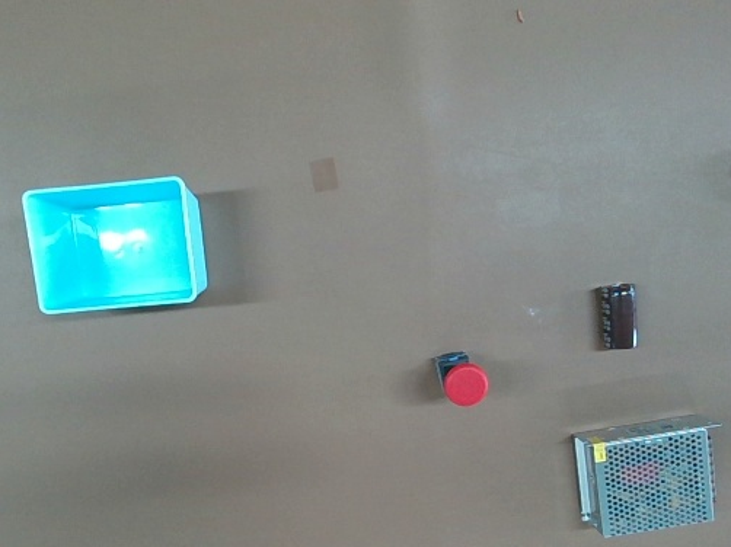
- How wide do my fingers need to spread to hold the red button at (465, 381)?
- 38 millimetres
